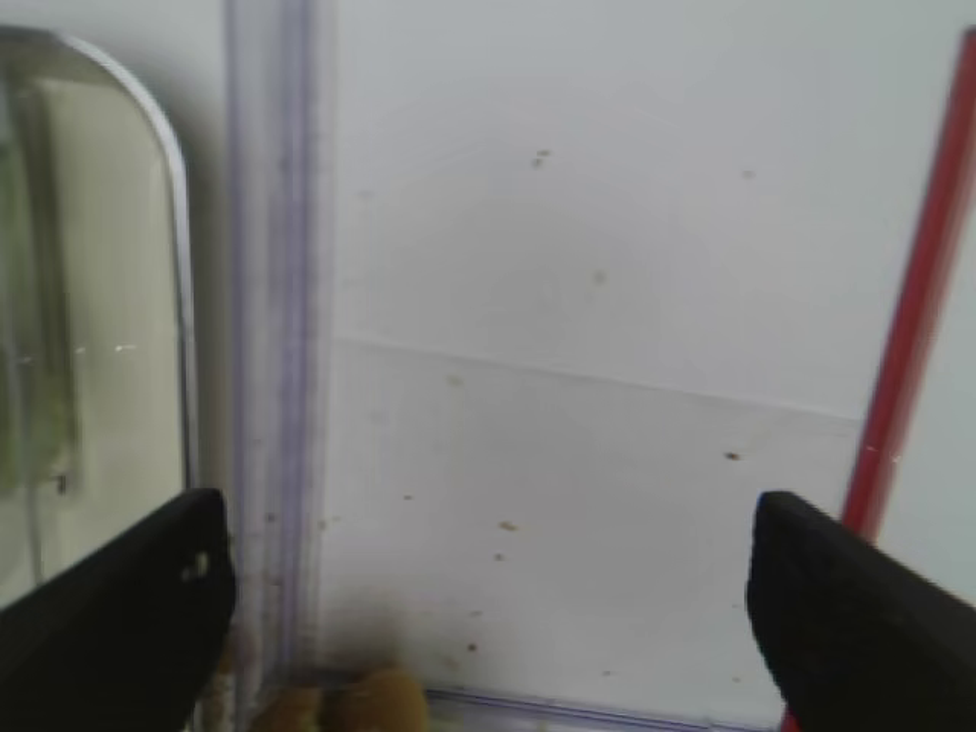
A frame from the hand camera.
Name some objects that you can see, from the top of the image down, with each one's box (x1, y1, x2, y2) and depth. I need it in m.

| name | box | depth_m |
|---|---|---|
| clear plastic container | [0, 24, 198, 605] | 0.214 |
| red stick | [842, 29, 976, 540] | 0.198 |

